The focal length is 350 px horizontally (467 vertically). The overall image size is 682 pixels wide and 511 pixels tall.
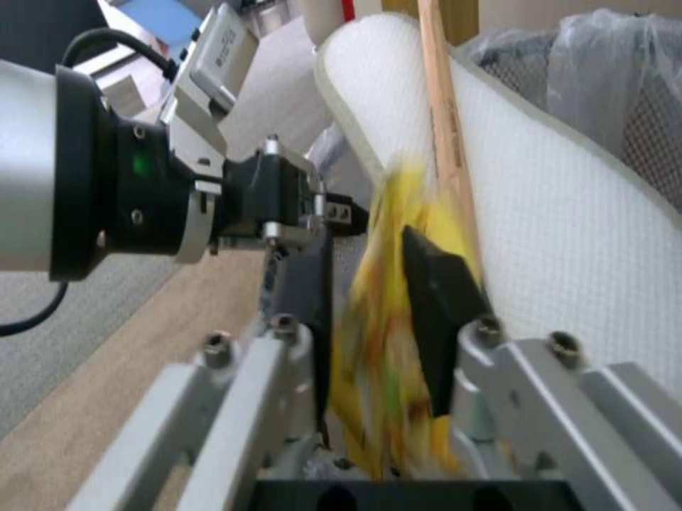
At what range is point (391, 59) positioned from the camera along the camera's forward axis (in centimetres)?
19.9

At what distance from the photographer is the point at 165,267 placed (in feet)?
3.401

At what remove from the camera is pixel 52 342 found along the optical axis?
2.987 ft

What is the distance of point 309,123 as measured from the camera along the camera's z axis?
147.6 cm

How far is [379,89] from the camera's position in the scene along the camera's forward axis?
19.1cm

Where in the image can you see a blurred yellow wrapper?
[383,333]

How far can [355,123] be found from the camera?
0.187 meters

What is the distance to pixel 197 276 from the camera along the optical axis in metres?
0.989

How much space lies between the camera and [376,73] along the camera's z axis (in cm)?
19.7
